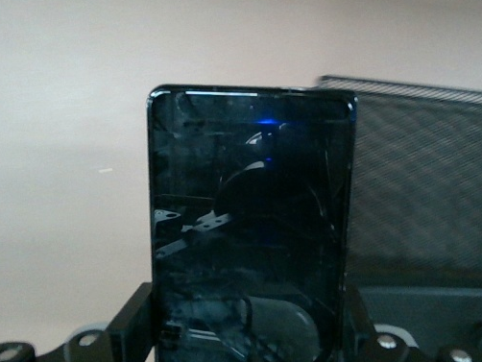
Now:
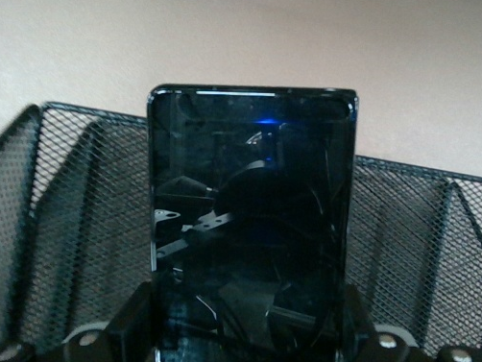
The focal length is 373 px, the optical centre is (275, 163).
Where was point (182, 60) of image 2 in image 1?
[360, 46]
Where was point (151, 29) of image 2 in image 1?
[339, 27]
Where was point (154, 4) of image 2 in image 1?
[339, 10]
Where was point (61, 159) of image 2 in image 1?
hidden
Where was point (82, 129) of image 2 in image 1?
hidden
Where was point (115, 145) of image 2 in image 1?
hidden
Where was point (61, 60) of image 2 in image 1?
[287, 53]
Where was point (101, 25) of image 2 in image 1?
[308, 28]
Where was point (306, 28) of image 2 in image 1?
[438, 15]
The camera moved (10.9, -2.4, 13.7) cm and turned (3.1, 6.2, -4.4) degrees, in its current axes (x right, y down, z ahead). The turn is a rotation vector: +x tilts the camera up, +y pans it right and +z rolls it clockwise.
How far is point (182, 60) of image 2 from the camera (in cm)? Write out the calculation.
Match in image 1: (360, 46)
Lens distortion: small
Without the rotation = (360, 46) rotated by (-3.1, -6.2, 4.4) degrees = (325, 75)
Parallax in x = 325 − 182 = 143 px
Pixels from centre = 325 − 275 = 50 px
Depth = (focal length × move right − pixels from centre × move ahead) / parallax = (373 × 10.9 − 50 × 13.7) / 143 = (4065.7 − 685) / 143 = 3380.7 / 143 = 23.6 cm
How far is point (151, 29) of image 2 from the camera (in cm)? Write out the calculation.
Match in image 1: (339, 27)
Lens distortion: small
Without the rotation = (339, 27) rotated by (-3.1, -6.2, 4.4) degrees = (306, 55)
Parallax in x = 306 − 151 = 155 px
Pixels from centre = 306 − 275 = 31 px
Depth = (focal length × move right − pixels from centre × move ahead) / parallax = (373 × 10.9 − 31 × 13.7) / 155 = (4065.7 − 424.7) / 155 = 3641 / 155 = 23.5 cm
